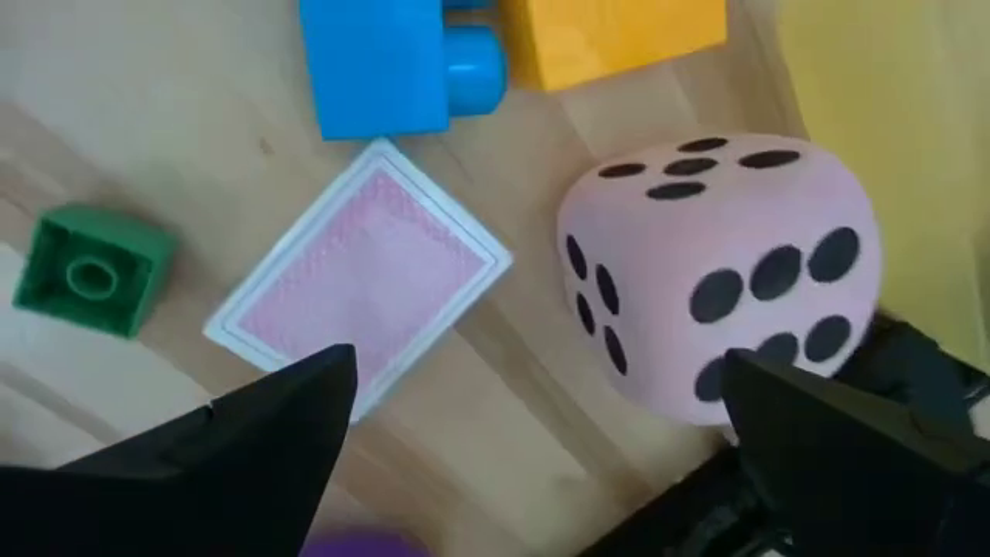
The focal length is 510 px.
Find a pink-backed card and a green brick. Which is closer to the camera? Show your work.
Pink-backed card: pixel (364, 294), depth ≈ 17.7 cm
Green brick: pixel (93, 271), depth ≈ 15.6 cm
Compare the depths: 15.6 < 17.7
Closer to the camera: green brick
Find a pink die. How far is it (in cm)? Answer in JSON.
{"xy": [712, 279], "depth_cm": 13.6}
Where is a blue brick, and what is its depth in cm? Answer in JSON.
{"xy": [393, 62], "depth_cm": 13.9}
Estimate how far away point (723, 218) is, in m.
0.136
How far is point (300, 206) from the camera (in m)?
0.179
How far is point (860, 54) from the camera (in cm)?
20.8
